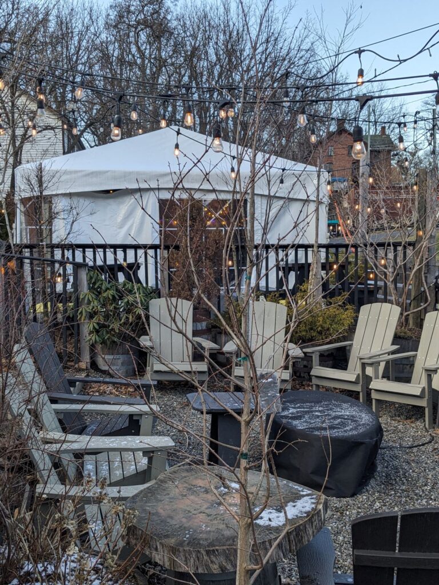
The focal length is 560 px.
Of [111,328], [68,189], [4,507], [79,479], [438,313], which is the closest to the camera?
[4,507]

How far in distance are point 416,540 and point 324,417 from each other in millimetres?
2462

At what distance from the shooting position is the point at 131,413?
3.76 metres

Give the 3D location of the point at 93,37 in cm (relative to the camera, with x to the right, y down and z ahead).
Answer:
(-491, -991, 2186)

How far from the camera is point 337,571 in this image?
2.96m

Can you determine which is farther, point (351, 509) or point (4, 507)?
point (351, 509)

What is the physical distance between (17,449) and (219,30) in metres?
22.1

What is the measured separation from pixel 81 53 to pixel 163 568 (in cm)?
2210

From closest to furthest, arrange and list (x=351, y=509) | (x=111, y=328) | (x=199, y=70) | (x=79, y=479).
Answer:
1. (x=79, y=479)
2. (x=351, y=509)
3. (x=111, y=328)
4. (x=199, y=70)

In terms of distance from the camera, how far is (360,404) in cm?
461

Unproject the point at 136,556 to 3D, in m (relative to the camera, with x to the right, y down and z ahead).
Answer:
(-0.36, 1.13, 2.41)

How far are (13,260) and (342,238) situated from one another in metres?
16.0

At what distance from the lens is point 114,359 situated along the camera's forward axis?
6.76 metres

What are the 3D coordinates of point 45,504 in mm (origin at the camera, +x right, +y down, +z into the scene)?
(-879, 1072, 2836)

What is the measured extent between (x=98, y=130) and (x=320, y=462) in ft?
66.8

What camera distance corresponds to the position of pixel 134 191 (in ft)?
34.8

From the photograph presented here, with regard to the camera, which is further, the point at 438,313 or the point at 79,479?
the point at 438,313

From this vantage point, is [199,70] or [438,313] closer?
[438,313]

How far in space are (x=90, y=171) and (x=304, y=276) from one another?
4329mm

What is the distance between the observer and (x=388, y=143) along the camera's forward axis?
22.2m

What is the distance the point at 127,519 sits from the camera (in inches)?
85.0

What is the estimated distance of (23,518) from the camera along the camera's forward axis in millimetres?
2396

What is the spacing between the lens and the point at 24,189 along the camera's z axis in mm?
11430
